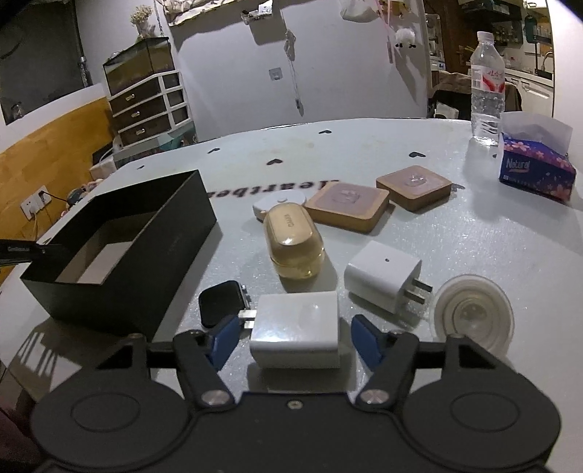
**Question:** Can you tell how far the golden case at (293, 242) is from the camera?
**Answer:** Roughly 198 millimeters.

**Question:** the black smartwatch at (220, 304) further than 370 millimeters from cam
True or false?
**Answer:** false

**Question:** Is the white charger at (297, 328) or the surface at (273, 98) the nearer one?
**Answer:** The white charger at (297, 328), by the look of it.

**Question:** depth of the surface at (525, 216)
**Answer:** It's 227 millimeters away.

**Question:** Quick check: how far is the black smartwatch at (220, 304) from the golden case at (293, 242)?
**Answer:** Roughly 72 millimeters.

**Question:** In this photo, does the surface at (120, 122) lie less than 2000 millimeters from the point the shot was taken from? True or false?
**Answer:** true

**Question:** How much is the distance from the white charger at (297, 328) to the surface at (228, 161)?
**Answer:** I'd say 429 millimeters.

